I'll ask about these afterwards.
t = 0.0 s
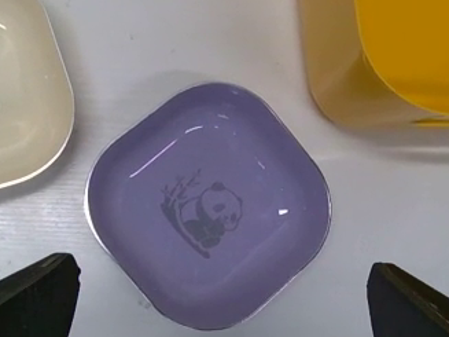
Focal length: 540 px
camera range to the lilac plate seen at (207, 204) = 38.4 cm
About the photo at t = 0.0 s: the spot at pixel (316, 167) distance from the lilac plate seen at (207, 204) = 8.0 cm
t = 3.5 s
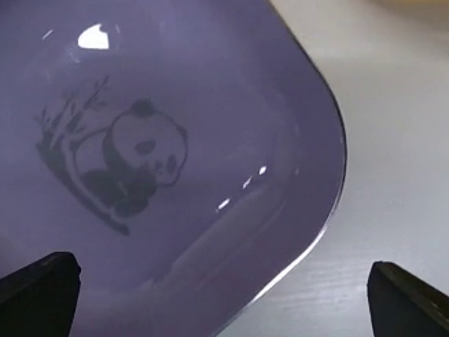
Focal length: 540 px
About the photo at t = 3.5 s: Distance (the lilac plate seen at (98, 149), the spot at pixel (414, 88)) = 14.0 cm
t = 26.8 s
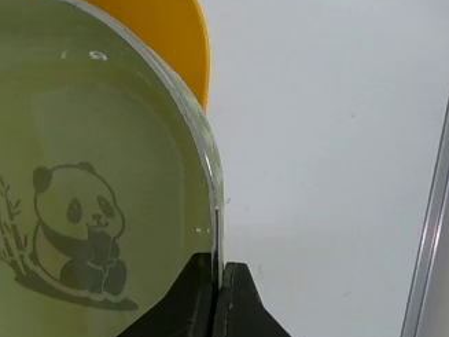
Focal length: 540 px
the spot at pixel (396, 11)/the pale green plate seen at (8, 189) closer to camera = The pale green plate seen at (8, 189)
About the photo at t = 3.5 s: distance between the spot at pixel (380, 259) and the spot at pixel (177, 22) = 14.0 cm
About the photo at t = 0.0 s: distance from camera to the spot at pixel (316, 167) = 36.8 cm
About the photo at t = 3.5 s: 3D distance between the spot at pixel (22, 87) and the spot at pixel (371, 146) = 14.7 cm
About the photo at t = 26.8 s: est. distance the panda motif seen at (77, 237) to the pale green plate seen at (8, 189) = 3.2 cm
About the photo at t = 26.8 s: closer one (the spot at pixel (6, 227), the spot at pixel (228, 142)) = The spot at pixel (6, 227)
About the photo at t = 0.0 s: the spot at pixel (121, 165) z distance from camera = 36.9 cm
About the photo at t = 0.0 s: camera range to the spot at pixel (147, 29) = 39.5 cm
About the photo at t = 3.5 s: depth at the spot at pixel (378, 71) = 23.7 cm
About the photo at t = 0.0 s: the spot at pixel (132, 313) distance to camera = 36.4 cm
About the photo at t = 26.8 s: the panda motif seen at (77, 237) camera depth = 18.1 cm
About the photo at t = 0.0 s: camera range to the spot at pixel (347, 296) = 39.6 cm
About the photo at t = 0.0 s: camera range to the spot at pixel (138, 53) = 39.1 cm
